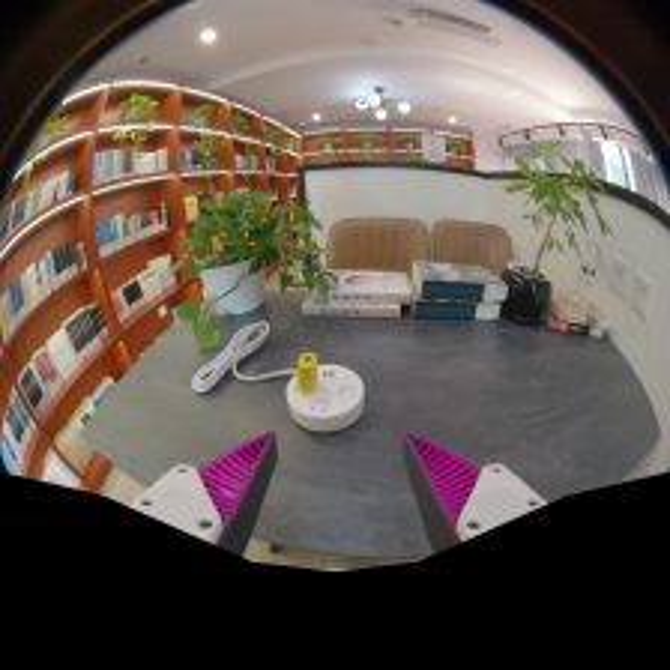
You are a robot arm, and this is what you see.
Query: closest to cam between point 339,145 and point 240,228? Tell me briefly.
Result: Of point 339,145 and point 240,228, the shallower in depth is point 240,228.
Query: Checking: how far is point 360,372 from my camera right now? Tell me briefly.
Result: The range from the camera to point 360,372 is 40.1 cm.
Query: What's the camera depth reading for point 315,351? Tell me briefly.
Result: Seen from the camera, point 315,351 lies at a depth of 45.8 cm.
Query: Checking: how far is point 234,210 from my camera right now? Tell me briefly.
Result: The camera sees point 234,210 at a depth of 44.7 cm.
Query: What's the as-the-crow-flies distance from point 411,429 to point 315,351? Tell me briefly.
Result: The direct distance between point 411,429 and point 315,351 works out to 22.2 cm.
